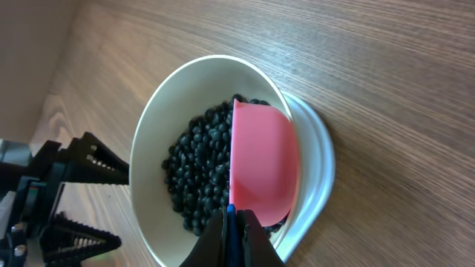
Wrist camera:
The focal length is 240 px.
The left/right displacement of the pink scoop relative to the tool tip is 15 mm right.
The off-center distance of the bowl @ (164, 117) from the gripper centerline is 68 mm left.
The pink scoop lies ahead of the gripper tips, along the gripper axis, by 38 mm.
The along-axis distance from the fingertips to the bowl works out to 142 mm.
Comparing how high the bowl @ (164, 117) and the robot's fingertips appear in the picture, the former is higher.
